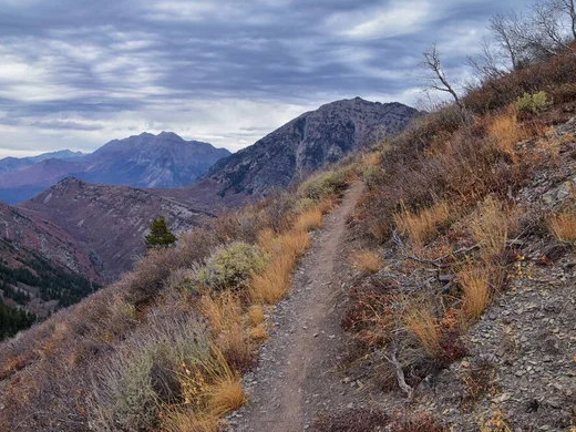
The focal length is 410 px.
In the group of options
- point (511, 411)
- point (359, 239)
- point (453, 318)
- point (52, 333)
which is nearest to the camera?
point (511, 411)

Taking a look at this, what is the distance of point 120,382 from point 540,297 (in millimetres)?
4942

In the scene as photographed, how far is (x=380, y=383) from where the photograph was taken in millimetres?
4515

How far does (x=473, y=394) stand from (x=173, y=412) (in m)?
3.26

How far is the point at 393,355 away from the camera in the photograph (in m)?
4.56

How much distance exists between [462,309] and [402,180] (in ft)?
16.6

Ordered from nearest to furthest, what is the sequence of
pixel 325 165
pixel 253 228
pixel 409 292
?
pixel 409 292, pixel 253 228, pixel 325 165

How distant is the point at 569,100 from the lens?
9.06 metres

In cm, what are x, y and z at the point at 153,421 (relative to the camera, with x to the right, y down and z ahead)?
(-161, 245, 487)

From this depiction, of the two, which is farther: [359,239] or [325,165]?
[325,165]

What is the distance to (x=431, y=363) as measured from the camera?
4.26m

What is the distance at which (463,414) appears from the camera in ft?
11.6

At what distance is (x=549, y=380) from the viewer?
3391 millimetres

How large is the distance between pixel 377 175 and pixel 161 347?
8.75m

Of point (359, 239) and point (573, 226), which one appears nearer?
point (573, 226)

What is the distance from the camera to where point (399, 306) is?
16.9ft

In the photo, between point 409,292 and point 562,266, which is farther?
point 409,292

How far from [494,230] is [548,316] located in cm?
152

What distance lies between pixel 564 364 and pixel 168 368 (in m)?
4.35

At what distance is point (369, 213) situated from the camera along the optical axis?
9797 millimetres

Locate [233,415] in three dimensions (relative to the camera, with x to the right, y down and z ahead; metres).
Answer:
(-0.64, 2.32, 4.77)

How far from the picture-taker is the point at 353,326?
229 inches

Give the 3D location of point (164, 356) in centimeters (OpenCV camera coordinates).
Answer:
(-169, 192, 559)
